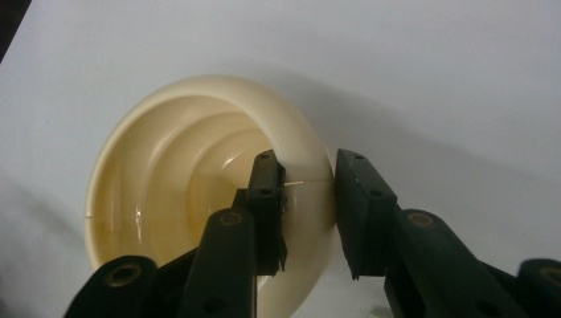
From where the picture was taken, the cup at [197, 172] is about 6.5 in away.
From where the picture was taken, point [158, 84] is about 9.4 in away.
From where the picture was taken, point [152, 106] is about 3.7 in away.
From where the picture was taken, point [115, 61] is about 10.1 in away.
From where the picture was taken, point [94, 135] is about 9.9 in away.
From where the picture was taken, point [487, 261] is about 6.1 in away.
